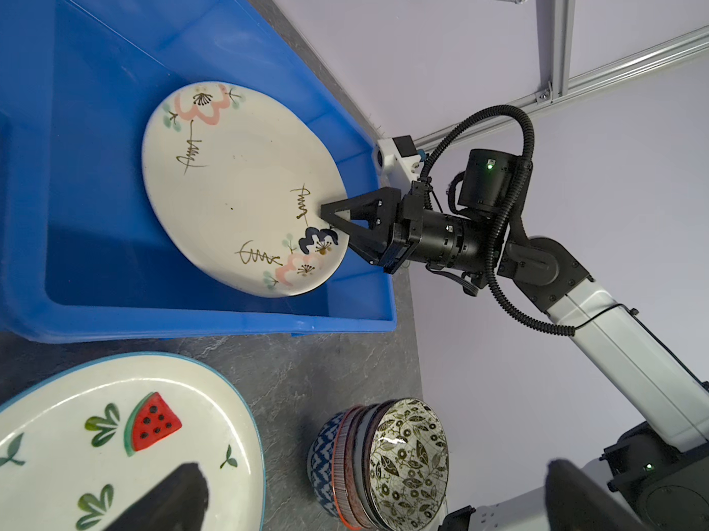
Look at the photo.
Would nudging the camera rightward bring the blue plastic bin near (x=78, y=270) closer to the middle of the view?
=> No
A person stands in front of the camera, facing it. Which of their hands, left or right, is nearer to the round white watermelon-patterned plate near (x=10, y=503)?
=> Right
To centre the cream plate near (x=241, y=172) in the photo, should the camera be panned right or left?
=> Left
